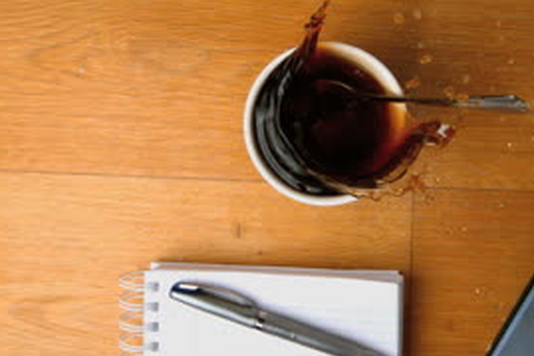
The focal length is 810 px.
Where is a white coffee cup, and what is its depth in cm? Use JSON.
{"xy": [251, 108], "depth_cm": 42.2}
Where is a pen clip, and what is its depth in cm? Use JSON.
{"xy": [211, 293], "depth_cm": 47.9}
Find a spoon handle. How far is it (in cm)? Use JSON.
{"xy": [469, 102], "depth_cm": 46.7}
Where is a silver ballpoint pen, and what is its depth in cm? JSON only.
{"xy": [274, 323], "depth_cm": 47.6}
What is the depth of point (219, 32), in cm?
49.0
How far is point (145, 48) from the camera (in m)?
0.49
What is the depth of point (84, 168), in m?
0.50
